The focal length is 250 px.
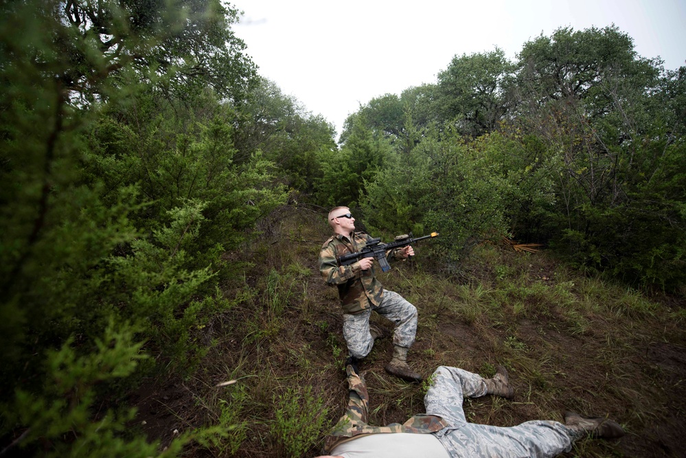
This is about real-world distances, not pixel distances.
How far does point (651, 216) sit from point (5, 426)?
23.8 ft

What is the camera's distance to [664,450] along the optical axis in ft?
6.40

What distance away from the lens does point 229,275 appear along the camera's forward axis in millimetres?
2730

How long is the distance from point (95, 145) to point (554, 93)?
12611 millimetres

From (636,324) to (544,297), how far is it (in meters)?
1.07

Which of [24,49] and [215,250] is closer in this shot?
[24,49]

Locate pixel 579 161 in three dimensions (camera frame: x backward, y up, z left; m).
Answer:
(-5.50, 1.48, -5.21)

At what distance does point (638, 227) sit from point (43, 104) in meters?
7.10

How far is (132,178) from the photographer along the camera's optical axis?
7.53 ft

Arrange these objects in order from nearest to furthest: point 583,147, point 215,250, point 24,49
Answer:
1. point 24,49
2. point 215,250
3. point 583,147

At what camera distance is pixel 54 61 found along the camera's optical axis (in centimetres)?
104

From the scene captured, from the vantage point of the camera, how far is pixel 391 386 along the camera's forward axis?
2467mm

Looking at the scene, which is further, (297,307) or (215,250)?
(297,307)

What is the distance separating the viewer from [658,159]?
409cm

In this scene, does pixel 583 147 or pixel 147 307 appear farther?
pixel 583 147

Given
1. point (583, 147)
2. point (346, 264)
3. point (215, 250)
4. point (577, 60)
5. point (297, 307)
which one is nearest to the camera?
point (215, 250)

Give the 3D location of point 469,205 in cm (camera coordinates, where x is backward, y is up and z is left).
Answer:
(-415, 39, -209)

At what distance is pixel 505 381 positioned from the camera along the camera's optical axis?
7.99ft

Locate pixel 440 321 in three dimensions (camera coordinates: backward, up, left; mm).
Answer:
(-3355, -1243, -1307)

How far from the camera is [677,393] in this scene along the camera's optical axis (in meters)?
2.43

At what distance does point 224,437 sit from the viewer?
6.13 feet

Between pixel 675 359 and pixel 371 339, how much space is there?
3.47m

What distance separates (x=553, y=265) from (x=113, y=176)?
7.07m
